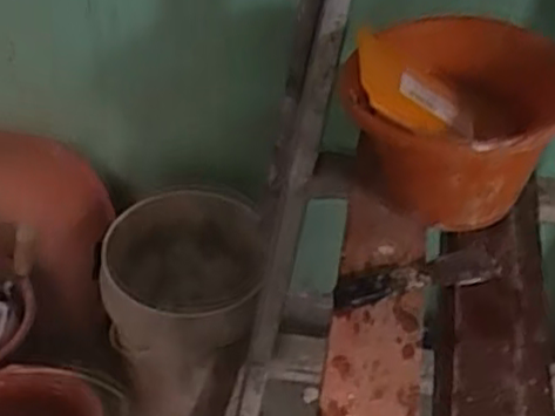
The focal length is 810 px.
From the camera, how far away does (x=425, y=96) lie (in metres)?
0.90

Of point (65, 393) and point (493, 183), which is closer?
point (493, 183)

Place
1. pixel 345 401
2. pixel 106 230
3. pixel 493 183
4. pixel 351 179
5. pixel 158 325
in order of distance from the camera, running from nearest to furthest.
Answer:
pixel 345 401, pixel 493 183, pixel 351 179, pixel 158 325, pixel 106 230

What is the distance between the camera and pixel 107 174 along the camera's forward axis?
6.253 feet

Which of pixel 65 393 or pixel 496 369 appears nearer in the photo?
pixel 496 369

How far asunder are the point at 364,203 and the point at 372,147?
82 mm

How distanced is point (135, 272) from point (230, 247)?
23.0 cm

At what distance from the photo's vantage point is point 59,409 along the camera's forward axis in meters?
1.36

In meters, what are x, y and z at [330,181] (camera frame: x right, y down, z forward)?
(0.071, -0.036, 1.101)

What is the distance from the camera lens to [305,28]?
1046 mm

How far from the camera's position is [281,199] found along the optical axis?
3.895 feet

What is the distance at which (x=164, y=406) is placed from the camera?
145.6cm

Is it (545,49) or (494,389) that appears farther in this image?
(545,49)

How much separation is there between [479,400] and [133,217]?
891mm

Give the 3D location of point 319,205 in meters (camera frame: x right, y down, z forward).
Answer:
(0.081, -0.004, 1.572)

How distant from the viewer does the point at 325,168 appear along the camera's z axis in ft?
3.58

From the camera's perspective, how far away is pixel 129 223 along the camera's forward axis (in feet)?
5.05

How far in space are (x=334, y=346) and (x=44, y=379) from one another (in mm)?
727

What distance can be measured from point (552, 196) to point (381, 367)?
1.409ft

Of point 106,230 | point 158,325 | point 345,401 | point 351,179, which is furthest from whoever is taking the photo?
point 106,230

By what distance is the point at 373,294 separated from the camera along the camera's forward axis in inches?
34.08

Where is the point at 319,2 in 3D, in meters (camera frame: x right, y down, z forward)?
(0.052, -0.256, 1.021)

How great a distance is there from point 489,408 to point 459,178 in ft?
0.79
